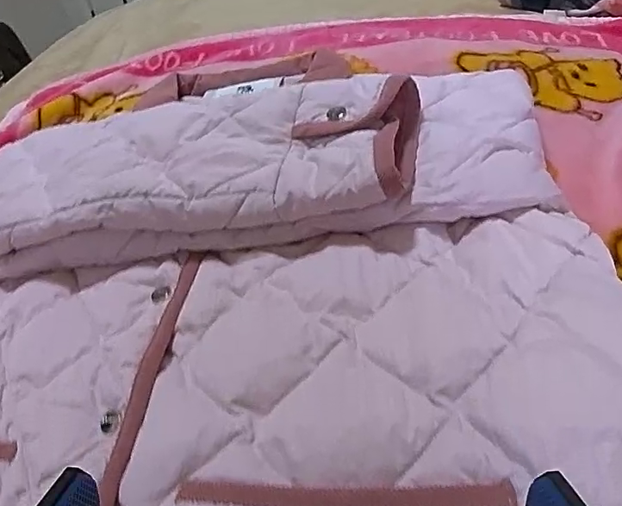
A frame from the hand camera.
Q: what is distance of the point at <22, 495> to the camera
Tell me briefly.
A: The point at <22, 495> appears at a camera distance of 217 millimetres.
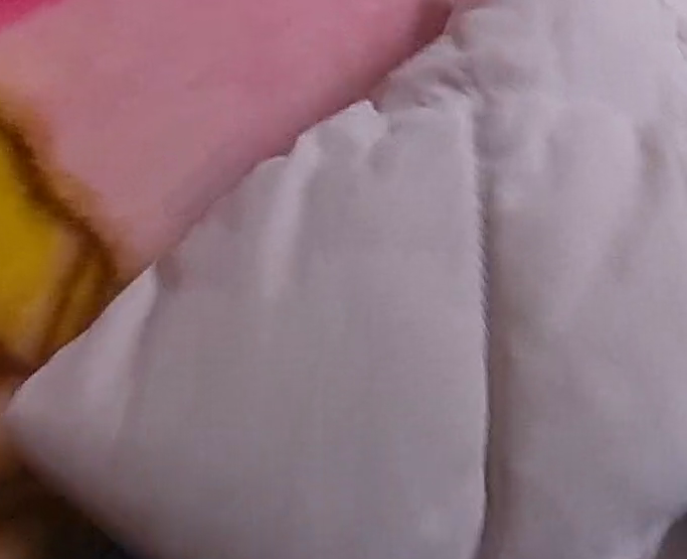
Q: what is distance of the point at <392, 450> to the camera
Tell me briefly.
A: The point at <392, 450> appears at a camera distance of 80 millimetres.
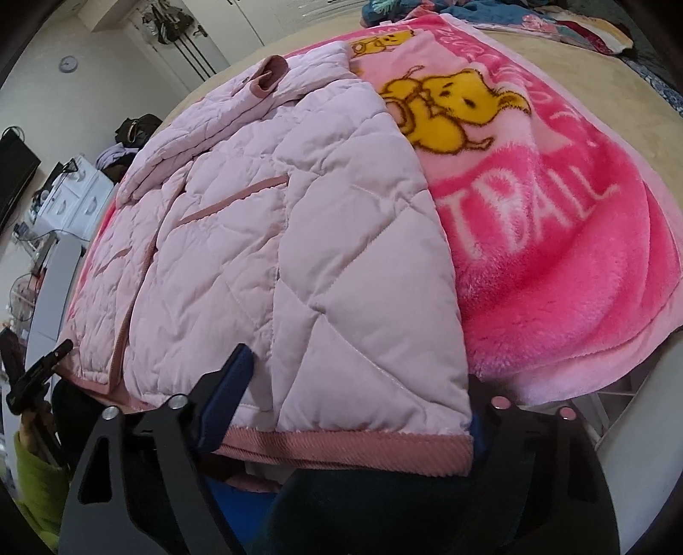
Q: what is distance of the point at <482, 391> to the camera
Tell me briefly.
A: The point at <482, 391> appears at a camera distance of 75 millimetres.
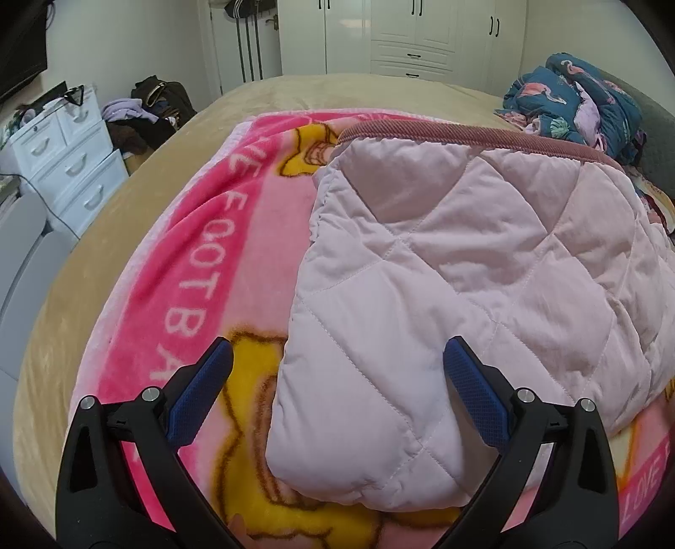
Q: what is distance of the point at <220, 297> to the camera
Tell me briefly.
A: The point at <220, 297> appears at a camera distance of 218 millimetres.
